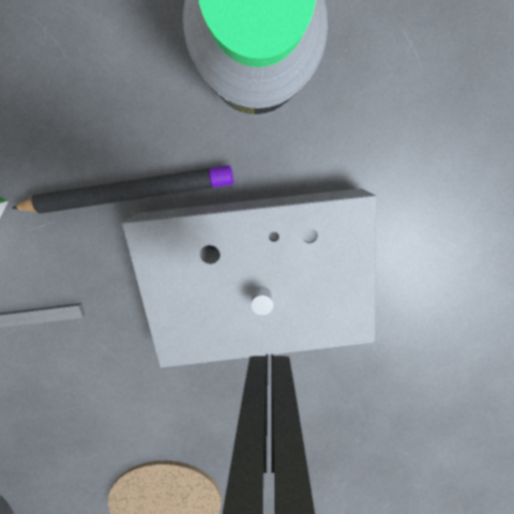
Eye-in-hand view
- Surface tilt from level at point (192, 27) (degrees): 61°
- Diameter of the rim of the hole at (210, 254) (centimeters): 1.2 centimeters
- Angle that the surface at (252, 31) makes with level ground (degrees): 0°
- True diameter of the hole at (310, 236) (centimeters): 0.9 centimeters
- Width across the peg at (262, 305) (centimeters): 1.2 centimeters
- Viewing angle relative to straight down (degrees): 20°
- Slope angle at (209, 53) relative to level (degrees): 60°
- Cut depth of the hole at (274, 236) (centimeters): 0.5 centimeters
